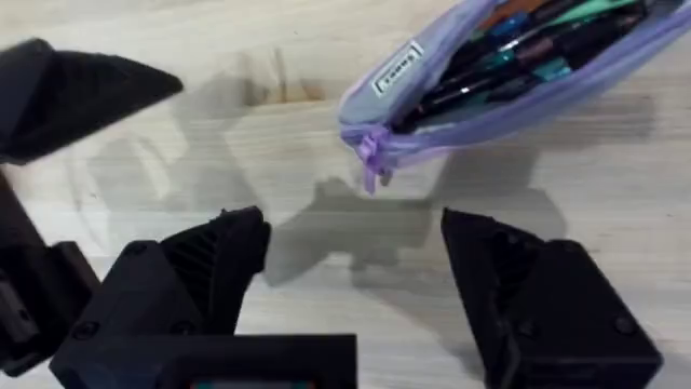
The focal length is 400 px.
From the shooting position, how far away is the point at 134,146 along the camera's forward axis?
37.7cm

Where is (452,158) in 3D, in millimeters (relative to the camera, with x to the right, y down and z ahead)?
(78, -23, 302)

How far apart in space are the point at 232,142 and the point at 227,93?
0.043m

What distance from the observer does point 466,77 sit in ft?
0.859

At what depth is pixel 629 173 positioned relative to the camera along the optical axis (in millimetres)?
272

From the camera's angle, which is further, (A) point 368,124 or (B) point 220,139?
(B) point 220,139

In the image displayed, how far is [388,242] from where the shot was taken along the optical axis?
32.1 centimetres

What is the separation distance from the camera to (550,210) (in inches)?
11.31

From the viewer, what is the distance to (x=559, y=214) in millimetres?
286

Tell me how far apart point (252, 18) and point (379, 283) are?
24.6cm

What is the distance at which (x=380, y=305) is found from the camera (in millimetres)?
329

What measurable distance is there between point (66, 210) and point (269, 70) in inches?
10.52

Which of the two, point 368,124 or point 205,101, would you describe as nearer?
point 368,124

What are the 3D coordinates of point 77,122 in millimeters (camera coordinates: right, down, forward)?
(-144, -35, 208)

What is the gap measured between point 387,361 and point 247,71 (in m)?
0.273

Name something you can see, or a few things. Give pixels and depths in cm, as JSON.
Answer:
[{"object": "bag", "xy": [507, 75], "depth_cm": 25.5}]

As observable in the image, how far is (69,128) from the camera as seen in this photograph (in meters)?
0.208

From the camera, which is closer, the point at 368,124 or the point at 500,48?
the point at 368,124
